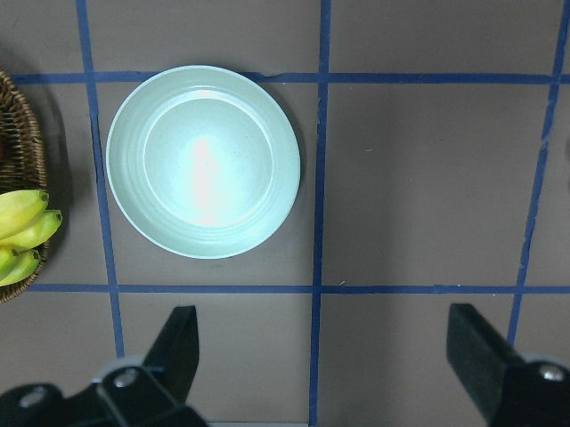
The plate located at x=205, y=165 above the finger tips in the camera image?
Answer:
Yes.
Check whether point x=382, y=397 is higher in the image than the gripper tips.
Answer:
No.
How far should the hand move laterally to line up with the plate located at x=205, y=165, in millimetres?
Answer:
Left by 111 mm.
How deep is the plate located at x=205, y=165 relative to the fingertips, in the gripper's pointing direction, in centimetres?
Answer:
29.4 cm.
